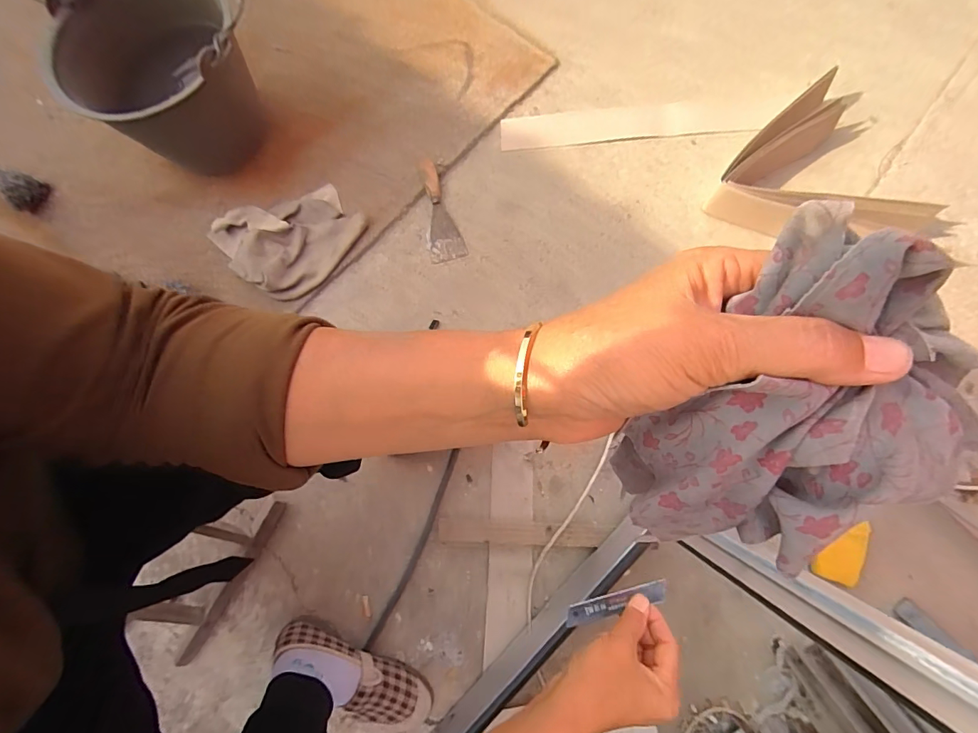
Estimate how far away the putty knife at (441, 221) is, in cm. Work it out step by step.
Opposite edges: (422, 161), (455, 259)
Real size across the view ≈ 20.1 cm
Size in pixels = √((455 - 422)² + (259 - 161)²) = 103 px
Focal length ≈ 440 px
Depth = focal length · real size / size in pixels = 440 · 20.1 / 103 = 85.9 cm
